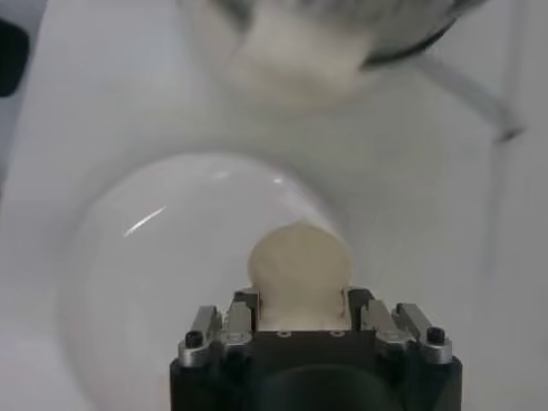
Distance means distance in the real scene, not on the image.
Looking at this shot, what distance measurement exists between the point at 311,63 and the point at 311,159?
0.206 m

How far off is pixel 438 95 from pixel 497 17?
0.531 ft

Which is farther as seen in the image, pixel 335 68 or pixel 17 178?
pixel 17 178

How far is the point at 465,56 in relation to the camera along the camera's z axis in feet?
1.667

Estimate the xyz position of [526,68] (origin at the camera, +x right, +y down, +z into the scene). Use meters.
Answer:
(0.371, -0.201, 0.529)

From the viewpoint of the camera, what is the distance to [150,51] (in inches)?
16.51

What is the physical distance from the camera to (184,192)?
1.325 feet

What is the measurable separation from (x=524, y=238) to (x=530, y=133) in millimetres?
154

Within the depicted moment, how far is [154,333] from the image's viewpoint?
396mm

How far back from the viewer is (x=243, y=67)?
0.300m

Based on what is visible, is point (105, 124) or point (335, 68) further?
point (105, 124)

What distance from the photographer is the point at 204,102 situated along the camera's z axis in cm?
42.8

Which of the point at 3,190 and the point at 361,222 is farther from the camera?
the point at 361,222

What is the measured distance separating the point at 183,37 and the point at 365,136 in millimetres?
248

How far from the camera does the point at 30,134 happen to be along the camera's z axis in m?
0.389

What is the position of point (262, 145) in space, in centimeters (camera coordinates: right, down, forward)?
(-1.3, -7.1, 43.9)

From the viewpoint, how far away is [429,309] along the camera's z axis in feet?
1.547

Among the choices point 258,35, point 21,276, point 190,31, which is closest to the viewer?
point 258,35

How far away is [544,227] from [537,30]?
0.293 metres

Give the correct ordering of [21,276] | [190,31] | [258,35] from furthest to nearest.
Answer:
[190,31] > [21,276] > [258,35]

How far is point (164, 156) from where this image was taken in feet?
1.360

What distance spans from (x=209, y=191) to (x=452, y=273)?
1.102 ft

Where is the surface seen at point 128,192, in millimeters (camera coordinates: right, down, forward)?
(-150, -13, 384)
